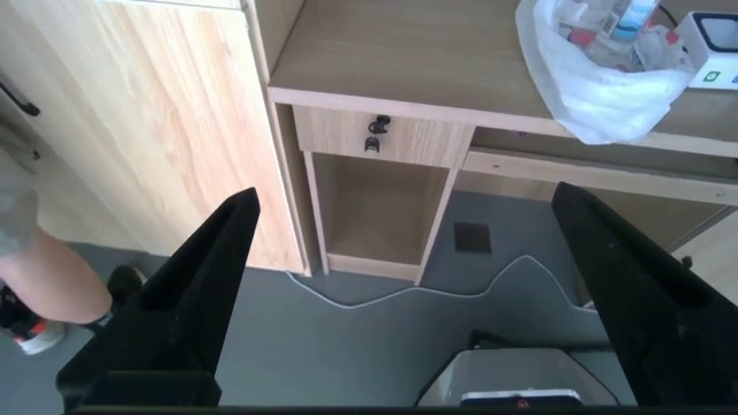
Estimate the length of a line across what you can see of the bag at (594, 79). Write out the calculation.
Physical size ≈ 21.6 cm
Edge pixels: (523, 52), (669, 108)
Size in pixels = √((669 - 523)² + (108 - 52)²) = 156 px
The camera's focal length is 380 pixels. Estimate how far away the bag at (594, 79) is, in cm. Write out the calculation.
Distance = focal length × physical size / size in pixels = 380 × 21.6 / 156 = 52.6 cm
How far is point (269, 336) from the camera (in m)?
1.058
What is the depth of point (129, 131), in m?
0.681
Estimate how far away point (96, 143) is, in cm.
72.2
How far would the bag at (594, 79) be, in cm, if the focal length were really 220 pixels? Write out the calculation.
Distance = focal length × physical size / size in pixels = 220 × 21.6 / 156 = 30.5 cm
